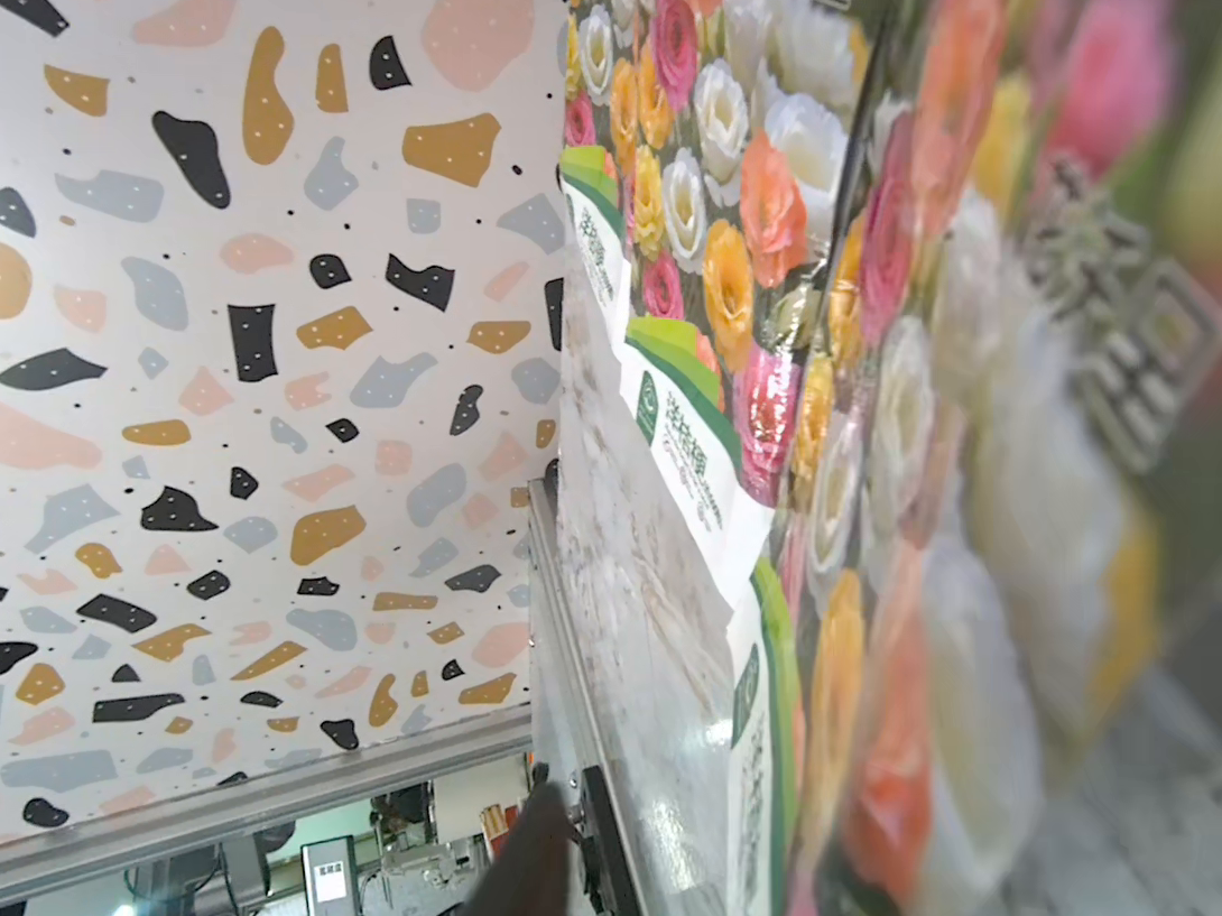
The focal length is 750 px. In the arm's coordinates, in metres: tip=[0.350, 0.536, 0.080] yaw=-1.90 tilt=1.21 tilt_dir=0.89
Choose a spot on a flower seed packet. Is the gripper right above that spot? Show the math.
Flower seed packet: pixel (736, 19)
Going straight down, the gripper lands at: (1039, 730)
Gap right in the picture ≈ -0.086 m
Gap up in the picture ≈ 0.118 m
Picture right, in the arm's axes = (cos(yaw), sin(yaw)) = (cos(-1.90), sin(-1.90)) = (-0.323, -0.946)
Picture up, in the arm's axes = (-sin(yaw), cos(yaw)) = (0.946, -0.323)
Move = gap right × picture right + gap up × picture up = -0.086 × (-0.323, -0.946) + 0.118 × (0.946, -0.323) = (0.139, 0.043) m
Goal = tip + move = (0.350, 0.536) + (0.139, 0.043) = (0.489, 0.579) m
Length of the move = √(0.139² + 0.043²) = 0.145 m
Lined up (within 0.02 m)? 0.145 ≥ 0.02, so no
